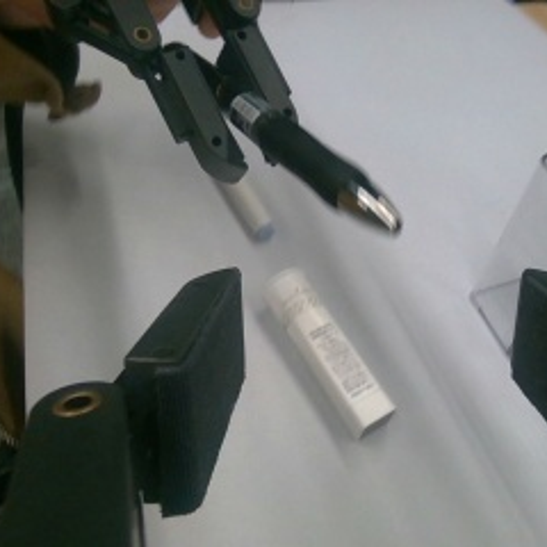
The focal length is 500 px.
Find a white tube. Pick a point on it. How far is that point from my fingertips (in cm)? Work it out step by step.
Where the fingertips would meet: at (365, 302), depth ≈ 11.2 cm
White tube: at (331, 352), depth ≈ 23.4 cm
Forward = object depth - fingertip depth = 23.4 - 11.2 = 12.2 cm
Right of the fingertips ≈ -0.6 cm
Down from the fingertips ≈ 3.1 cm
Distance = √(forward² + right² + down²) = √(12.2² + (-0.6)² + 3.1²) = 12.6 cm
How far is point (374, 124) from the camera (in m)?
0.388
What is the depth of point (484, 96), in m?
0.434
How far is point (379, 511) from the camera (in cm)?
21.2
